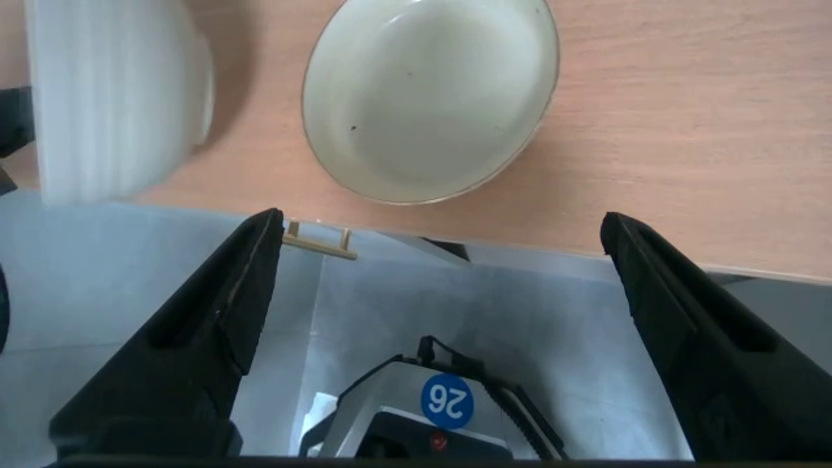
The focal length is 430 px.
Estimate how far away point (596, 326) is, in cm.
87.4
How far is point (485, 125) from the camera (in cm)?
25.3
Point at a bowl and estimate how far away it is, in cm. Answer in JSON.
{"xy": [432, 79], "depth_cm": 26.1}
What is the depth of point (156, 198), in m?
0.33
